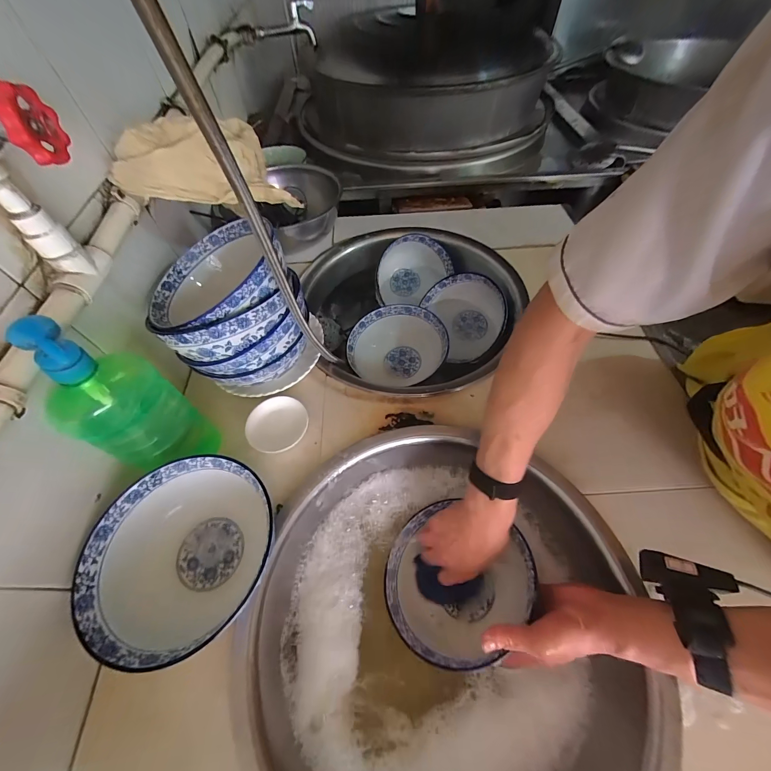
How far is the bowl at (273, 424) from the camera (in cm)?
50.5
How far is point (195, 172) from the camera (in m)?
0.416
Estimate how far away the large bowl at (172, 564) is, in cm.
37.9
